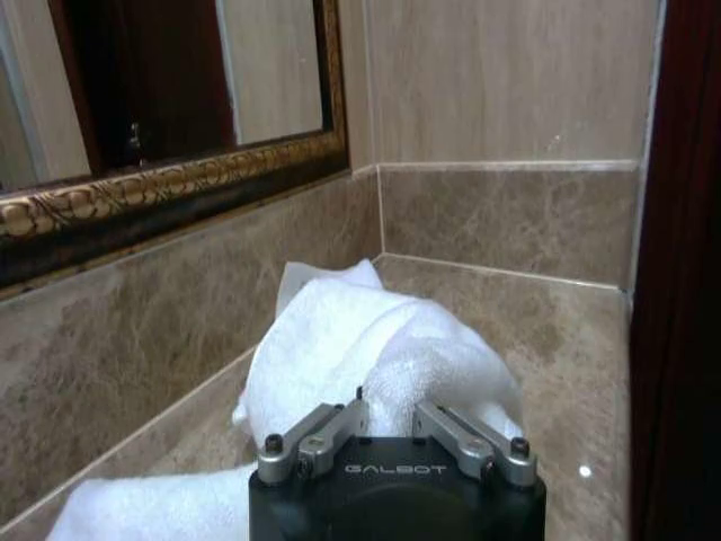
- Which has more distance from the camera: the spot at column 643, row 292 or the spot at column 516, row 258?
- the spot at column 516, row 258
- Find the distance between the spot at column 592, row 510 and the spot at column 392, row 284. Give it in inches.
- 13.8 in
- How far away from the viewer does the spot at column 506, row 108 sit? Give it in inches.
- 20.0 in
